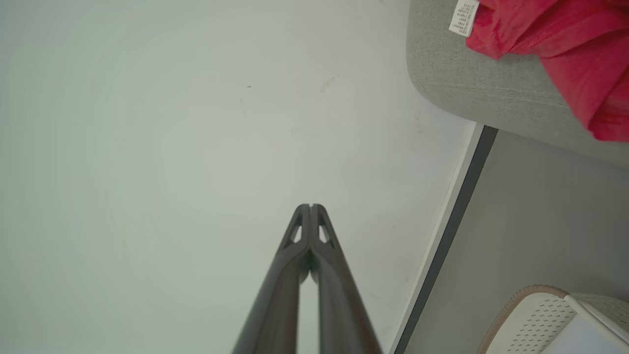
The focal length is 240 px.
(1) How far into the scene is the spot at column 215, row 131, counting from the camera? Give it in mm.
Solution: 535
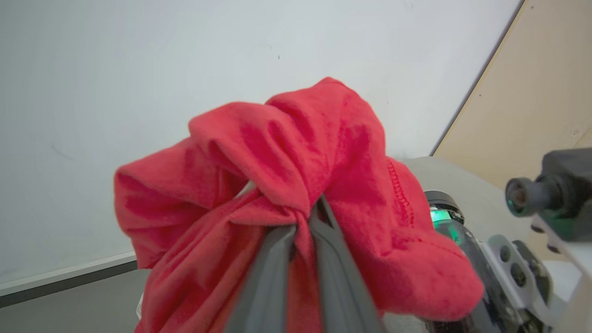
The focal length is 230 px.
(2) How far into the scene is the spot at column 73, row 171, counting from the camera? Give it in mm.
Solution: 397
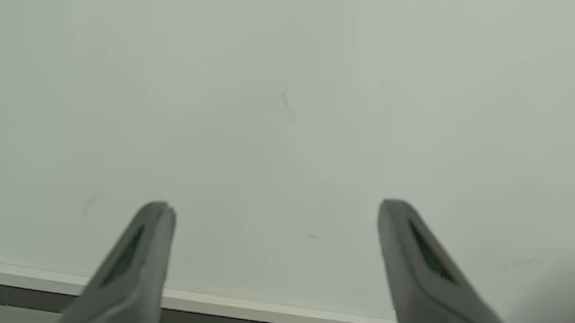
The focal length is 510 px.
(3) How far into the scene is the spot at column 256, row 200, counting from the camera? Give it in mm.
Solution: 597
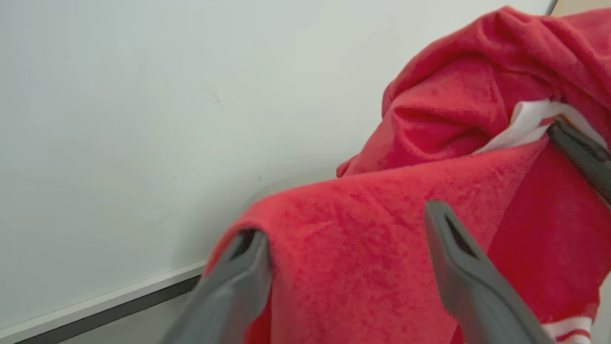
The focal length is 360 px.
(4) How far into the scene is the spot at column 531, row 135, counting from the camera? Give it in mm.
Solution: 154
